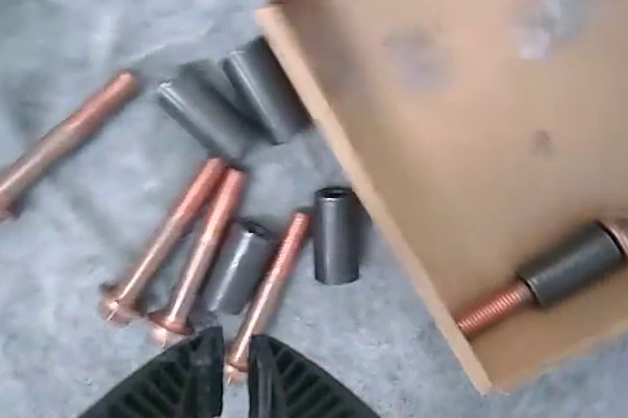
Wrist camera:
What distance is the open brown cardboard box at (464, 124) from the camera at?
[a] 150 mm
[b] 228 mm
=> b
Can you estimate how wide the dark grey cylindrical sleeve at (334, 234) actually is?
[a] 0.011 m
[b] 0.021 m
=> b
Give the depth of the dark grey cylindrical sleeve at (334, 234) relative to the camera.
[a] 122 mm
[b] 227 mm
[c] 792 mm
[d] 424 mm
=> b
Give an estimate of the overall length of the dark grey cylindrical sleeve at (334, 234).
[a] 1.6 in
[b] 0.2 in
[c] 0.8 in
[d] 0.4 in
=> a
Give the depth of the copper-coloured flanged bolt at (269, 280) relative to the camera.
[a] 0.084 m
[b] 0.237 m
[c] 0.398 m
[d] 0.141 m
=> b
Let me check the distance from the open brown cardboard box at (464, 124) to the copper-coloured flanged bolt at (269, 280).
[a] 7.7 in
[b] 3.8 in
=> b
